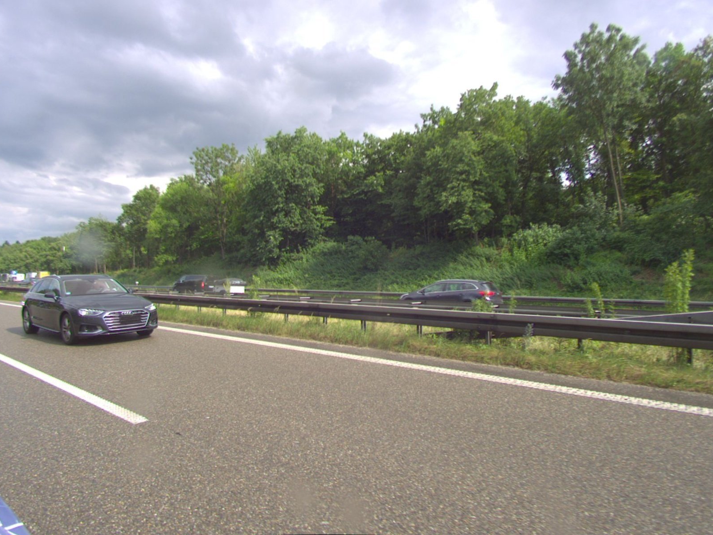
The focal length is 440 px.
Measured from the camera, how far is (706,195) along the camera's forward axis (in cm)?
3366

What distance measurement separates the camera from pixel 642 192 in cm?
3896

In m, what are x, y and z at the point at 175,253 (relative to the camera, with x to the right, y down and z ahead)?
(-25.98, -1.89, 62.37)

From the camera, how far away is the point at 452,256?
37.3 meters

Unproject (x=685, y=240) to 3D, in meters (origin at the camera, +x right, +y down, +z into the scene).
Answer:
(21.73, -1.77, 30.84)

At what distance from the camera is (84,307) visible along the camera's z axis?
9.75 metres

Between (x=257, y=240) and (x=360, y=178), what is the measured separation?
14.3m

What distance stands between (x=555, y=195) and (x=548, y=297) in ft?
111

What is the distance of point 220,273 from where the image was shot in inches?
2191

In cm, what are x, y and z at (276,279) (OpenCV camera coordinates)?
(-867, 126, 4738)

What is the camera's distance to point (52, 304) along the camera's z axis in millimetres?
9699

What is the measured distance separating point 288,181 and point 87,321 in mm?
38853

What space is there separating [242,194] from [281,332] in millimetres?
47792

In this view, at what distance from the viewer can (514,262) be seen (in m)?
33.3

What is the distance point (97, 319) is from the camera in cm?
991

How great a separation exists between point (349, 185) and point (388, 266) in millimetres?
16325

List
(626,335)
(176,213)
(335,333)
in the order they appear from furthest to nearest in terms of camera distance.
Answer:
(176,213)
(335,333)
(626,335)

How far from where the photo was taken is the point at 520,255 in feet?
109

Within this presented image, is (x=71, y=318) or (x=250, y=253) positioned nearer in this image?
(x=71, y=318)

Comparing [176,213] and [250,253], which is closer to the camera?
[250,253]

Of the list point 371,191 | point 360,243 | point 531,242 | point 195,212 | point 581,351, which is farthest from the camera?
point 195,212

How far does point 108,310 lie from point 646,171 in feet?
138

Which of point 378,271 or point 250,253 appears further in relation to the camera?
point 250,253
